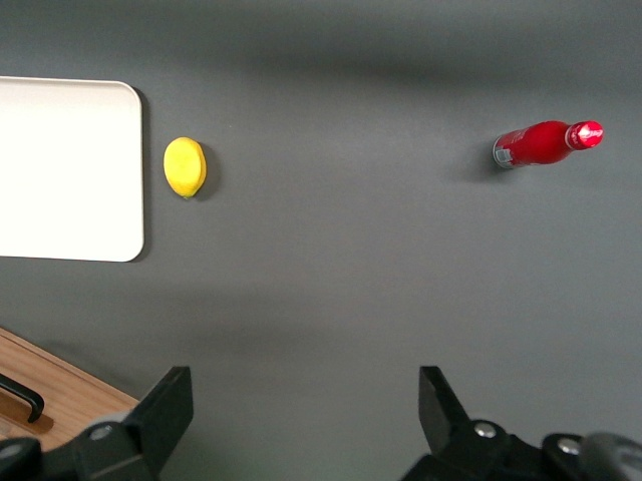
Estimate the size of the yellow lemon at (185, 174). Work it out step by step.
Physical size: about 8.4 cm
Opposite edges: (185, 137), (185, 196)
Size in pixels = 196 - 137 = 59 px
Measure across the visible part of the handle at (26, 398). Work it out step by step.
Physical size: about 6.3 cm
Opposite edges: (9, 378), (40, 415)
Size in pixels = sqrt((40 - 9)^2 + (415 - 378)^2) = 48 px
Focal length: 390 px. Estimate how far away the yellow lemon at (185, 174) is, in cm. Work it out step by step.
Depth = focal length * physical size / size in pixels = 390 * 8.4 / 59 = 55.5 cm
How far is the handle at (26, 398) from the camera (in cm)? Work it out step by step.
Depth = focal length * physical size / size in pixels = 390 * 6.3 / 48 = 51.2 cm
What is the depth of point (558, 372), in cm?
62.6
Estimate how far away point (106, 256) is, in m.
0.602
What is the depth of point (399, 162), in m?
0.584
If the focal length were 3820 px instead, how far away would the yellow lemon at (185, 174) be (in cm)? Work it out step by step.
Depth = focal length * physical size / size in pixels = 3820 * 8.4 / 59 = 543.9 cm
